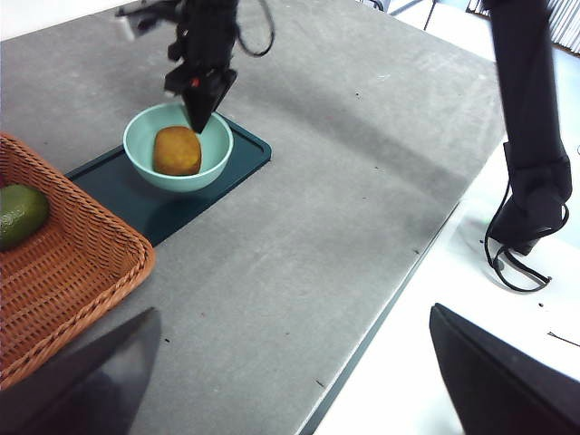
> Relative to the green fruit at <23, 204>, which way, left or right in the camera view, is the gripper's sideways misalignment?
right
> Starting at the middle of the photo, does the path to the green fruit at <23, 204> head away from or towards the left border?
towards
